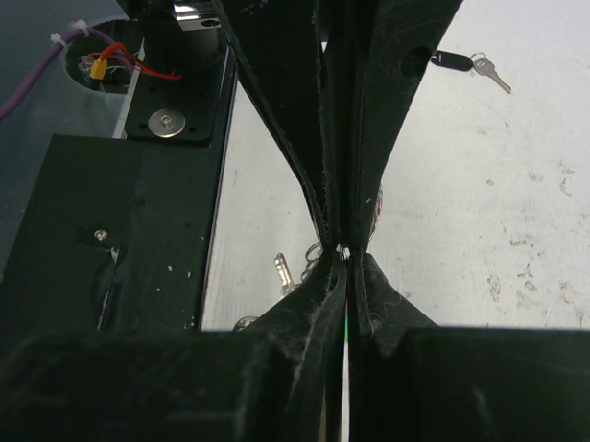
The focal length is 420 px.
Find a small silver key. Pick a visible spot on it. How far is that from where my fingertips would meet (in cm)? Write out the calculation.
Where the fingertips would meet: at (346, 262), depth ~ 14.9 cm
Small silver key: at (483, 65), depth ~ 45.7 cm
Ahead = object depth - fingertip depth = 45.7 - 14.9 = 30.8 cm
Right of the fingertips ~ 14.5 cm
Down from the fingertips ~ -17.8 cm
Total distance = sqrt(ahead**2 + right**2 + down**2) = sqrt(30.8**2 + 14.5**2 + (-17.8)**2) = 38.4 cm
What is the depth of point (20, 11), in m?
0.389
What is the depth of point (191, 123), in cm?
35.7
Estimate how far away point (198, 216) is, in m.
0.327
